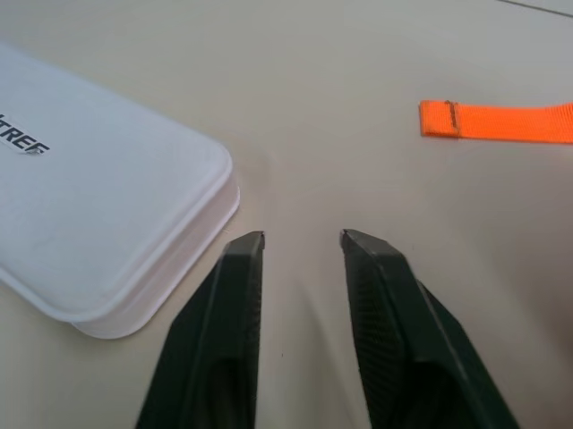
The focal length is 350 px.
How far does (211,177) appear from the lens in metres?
0.13

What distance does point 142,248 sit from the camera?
116 mm

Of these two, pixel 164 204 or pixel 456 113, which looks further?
pixel 456 113

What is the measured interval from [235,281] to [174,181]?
0.07 meters

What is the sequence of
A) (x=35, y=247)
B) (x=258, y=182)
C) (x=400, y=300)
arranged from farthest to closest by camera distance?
(x=258, y=182), (x=35, y=247), (x=400, y=300)

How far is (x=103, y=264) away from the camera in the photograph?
11.4cm

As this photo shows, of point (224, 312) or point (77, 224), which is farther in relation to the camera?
point (77, 224)

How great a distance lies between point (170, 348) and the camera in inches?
2.37

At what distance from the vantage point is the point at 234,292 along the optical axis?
0.218 ft

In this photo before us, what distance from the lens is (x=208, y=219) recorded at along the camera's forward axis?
13.8 centimetres

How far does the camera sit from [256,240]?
89 millimetres

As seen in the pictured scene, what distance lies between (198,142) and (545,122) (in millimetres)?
178

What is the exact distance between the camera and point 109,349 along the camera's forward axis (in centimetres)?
12.6

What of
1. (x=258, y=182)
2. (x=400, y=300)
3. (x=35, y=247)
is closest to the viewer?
(x=400, y=300)

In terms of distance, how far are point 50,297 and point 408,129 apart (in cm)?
17.3

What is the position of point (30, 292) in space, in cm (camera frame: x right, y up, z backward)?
(-8.0, -2.5, -11.1)

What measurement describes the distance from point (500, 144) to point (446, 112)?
0.03m

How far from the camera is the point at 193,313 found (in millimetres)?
65

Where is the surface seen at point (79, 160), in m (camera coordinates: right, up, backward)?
(-0.082, 0.022, -0.142)

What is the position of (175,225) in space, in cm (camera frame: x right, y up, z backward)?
(-3.7, -0.4, -12.3)

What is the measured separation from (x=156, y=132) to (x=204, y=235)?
4.8cm

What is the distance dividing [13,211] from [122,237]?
0.150 ft
